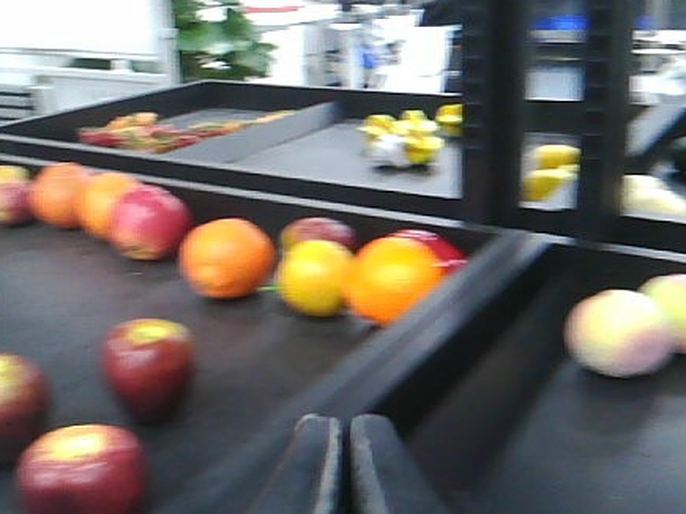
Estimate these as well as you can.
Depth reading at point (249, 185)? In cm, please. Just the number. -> 118.1
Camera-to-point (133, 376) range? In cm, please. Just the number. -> 61.2
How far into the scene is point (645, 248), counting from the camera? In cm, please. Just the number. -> 81.9
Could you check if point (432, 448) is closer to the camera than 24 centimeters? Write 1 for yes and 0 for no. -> 0
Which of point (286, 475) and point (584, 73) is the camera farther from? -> point (584, 73)
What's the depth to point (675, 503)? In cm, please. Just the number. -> 53.8
